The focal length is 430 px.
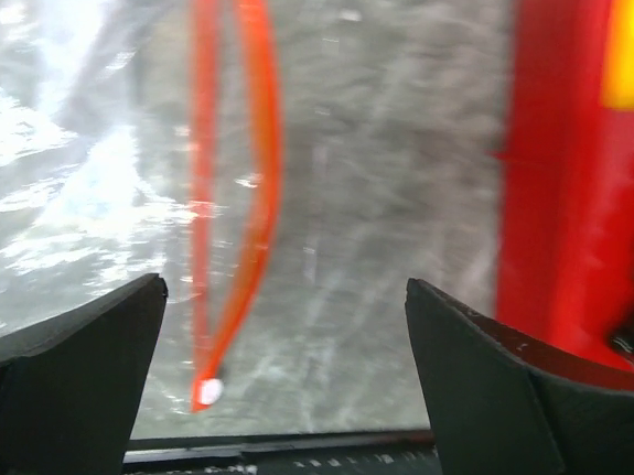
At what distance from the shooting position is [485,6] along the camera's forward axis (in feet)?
0.73

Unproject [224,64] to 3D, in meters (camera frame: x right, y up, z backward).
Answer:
(-0.046, 0.085, -0.210)

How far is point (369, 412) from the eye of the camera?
11.56 inches

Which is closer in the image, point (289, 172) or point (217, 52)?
point (217, 52)

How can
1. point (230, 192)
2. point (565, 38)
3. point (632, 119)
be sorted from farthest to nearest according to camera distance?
point (632, 119) → point (230, 192) → point (565, 38)

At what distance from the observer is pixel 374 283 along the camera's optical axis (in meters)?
0.26

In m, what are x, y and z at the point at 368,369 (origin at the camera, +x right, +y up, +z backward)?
(0.034, -0.086, -0.282)

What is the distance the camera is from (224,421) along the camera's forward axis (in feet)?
0.91

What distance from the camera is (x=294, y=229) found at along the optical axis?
243mm

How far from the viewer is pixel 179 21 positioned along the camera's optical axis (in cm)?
20.0

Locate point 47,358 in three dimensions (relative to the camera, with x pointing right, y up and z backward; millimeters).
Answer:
(-51, -23, -80)

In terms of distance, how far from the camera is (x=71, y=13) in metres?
0.19

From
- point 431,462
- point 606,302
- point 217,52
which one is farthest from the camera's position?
point 431,462

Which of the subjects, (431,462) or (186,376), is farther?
(431,462)

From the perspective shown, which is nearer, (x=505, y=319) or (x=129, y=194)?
(x=129, y=194)

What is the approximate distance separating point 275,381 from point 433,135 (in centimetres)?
17.7

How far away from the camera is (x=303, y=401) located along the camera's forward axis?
28.1 cm

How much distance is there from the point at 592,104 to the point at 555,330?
99 millimetres

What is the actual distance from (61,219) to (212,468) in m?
0.19

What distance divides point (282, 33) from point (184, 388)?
21.1 centimetres

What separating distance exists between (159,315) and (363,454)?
223 millimetres

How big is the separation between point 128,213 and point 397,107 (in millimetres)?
154

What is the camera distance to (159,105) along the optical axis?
0.21 meters
